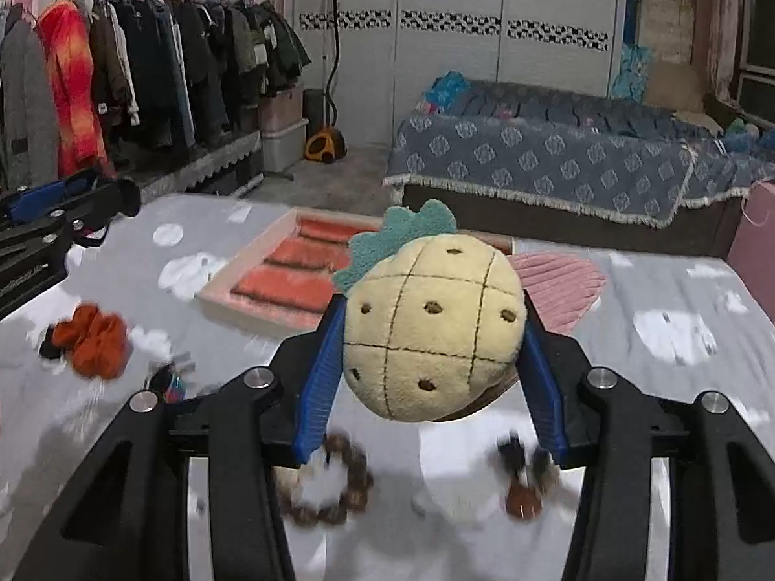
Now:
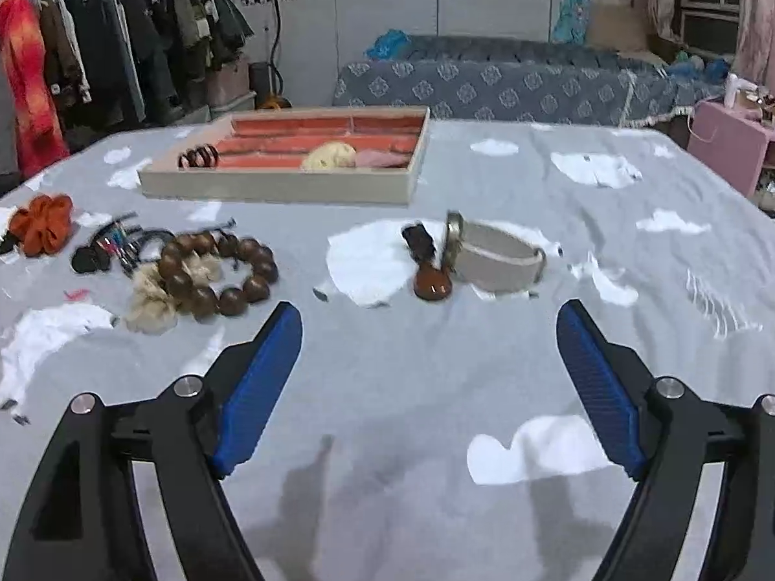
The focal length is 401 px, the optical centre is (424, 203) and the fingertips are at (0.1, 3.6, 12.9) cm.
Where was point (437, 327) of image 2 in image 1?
[527, 552]
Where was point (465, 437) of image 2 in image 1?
out of view
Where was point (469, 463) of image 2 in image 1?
out of view
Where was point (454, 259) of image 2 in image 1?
[543, 475]
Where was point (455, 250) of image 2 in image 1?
[544, 465]
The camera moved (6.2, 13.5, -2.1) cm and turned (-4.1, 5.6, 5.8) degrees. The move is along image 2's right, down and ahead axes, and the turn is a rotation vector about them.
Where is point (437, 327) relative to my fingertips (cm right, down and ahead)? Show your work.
Match in image 1: (527, 552)
Lens distortion: too large to triangulate
Estimated depth ≈ 22.5 cm
Right of the camera ≈ 0.7 cm
Down from the camera ≈ 7.2 cm
From the fingertips = (right, down, depth) − fingertips = (0.7, 7.2, 22.5) − (0.1, 3.6, 12.9) = (0.6, 3.6, 9.6) cm
Would closing now pinch that exact spot? no
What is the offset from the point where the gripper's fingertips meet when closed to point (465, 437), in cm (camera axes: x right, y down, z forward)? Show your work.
Match in image 1: out of view, so can't triangulate
Estimated depth ≈ 15.6 cm
Right of the camera ≈ 1.8 cm
Down from the camera ≈ 10.4 cm
From the fingertips = (right, down, depth) − fingertips = (1.8, 10.4, 15.6) − (0.1, 3.6, 12.9) = (1.7, 6.8, 2.7) cm
Would closing now pinch that exact spot? no
